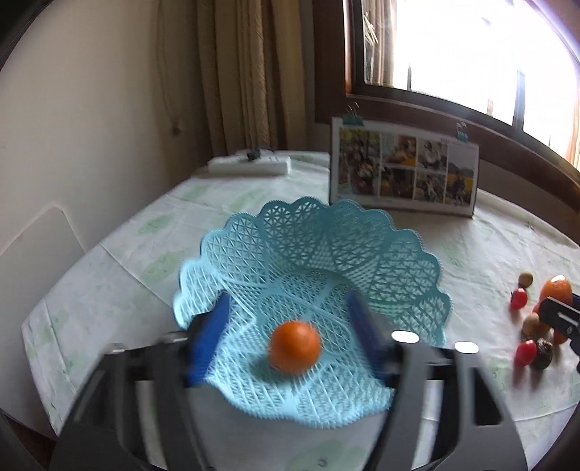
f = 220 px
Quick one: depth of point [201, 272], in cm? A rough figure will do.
18 centimetres
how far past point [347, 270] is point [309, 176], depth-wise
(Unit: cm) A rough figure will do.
22 centimetres
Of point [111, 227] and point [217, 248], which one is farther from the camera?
point [111, 227]
